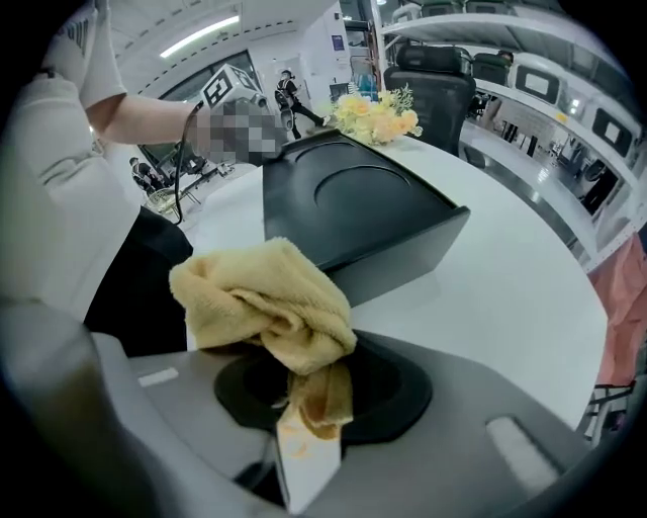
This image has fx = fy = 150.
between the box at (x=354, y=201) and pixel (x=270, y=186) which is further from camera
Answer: pixel (x=270, y=186)
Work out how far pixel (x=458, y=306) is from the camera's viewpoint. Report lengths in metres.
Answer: 0.122 metres
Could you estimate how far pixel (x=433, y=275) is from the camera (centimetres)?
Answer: 14.3 centimetres
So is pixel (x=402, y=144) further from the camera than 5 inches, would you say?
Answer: yep
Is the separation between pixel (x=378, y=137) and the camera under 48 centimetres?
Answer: yep
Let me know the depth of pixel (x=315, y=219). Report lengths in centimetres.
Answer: 11.8 centimetres
